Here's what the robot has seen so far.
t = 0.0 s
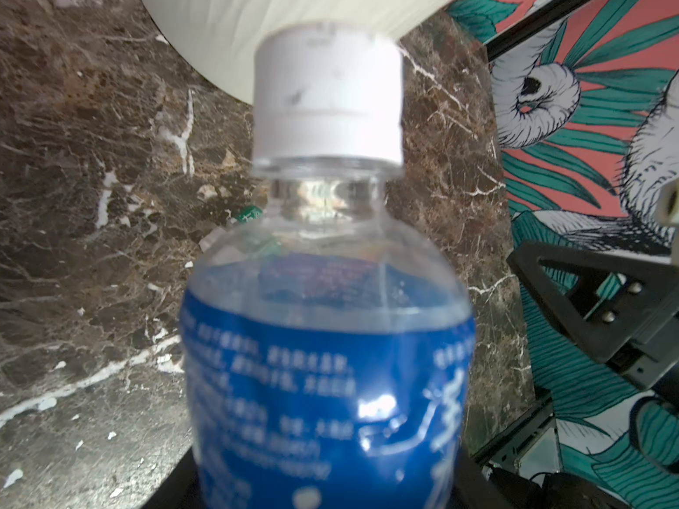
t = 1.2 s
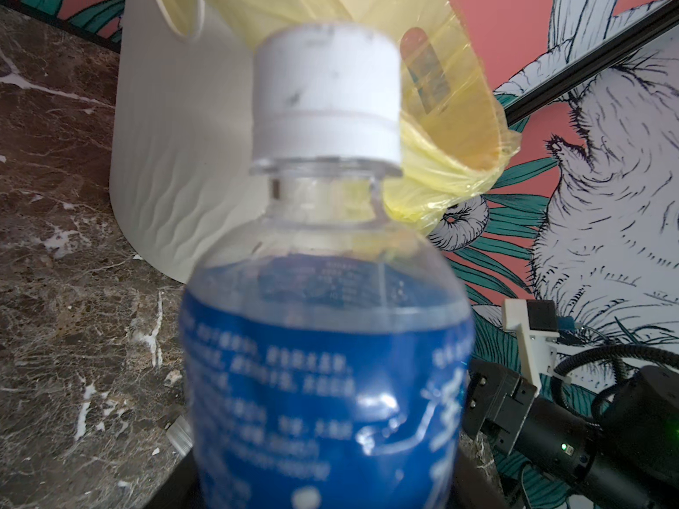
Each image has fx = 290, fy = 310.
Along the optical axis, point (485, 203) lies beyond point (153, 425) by 484 millimetres.
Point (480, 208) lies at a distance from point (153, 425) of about 764 millimetres.
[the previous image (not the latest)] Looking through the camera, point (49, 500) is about 165 millimetres away.
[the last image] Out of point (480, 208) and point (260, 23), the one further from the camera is point (480, 208).
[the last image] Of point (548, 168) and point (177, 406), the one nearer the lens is point (177, 406).
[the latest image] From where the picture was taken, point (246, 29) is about 100 millimetres away.
